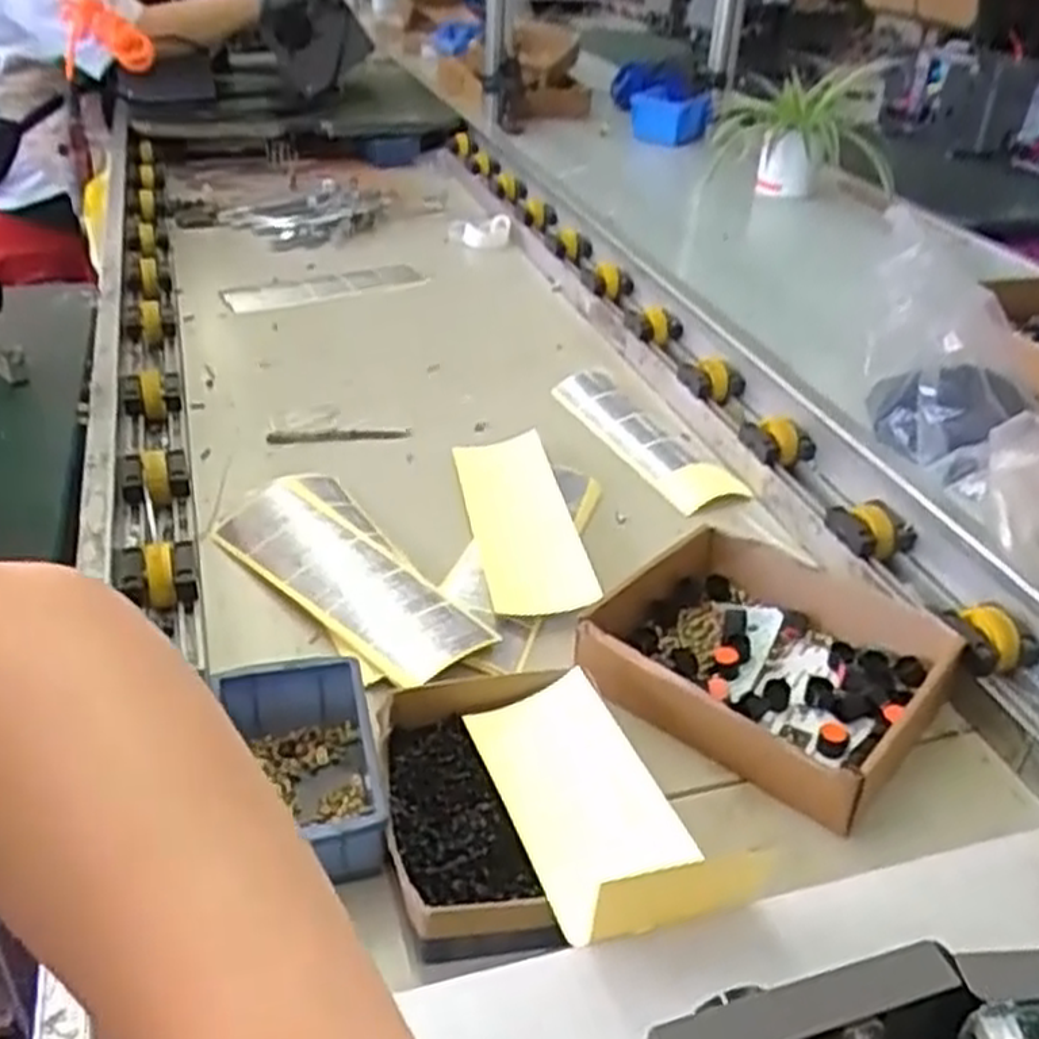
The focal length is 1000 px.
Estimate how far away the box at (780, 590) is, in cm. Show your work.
Opposite edges: (619, 587), (908, 755)
Physical size ~ 23.4 cm
Size in pixels = sqrt((908 - 619)**2 + (755 - 587)**2) = 334 px
Depth = focal length * physical size / size in pixels = 1000 * 23.4 / 334 = 70.1 cm
